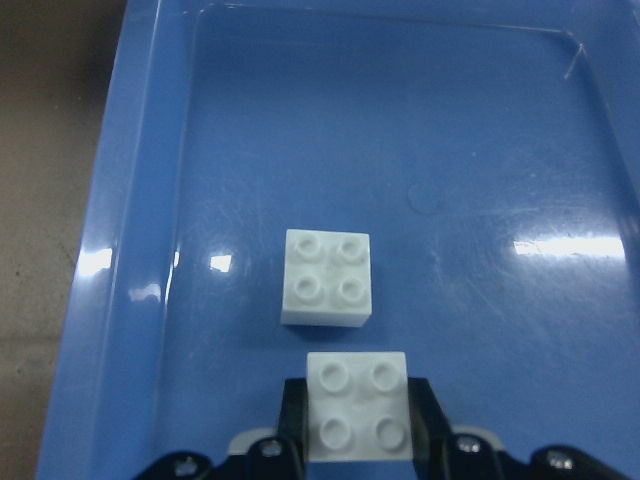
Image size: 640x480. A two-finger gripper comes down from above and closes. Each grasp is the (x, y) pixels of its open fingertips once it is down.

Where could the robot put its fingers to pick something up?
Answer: [[253, 281], [392, 288]]

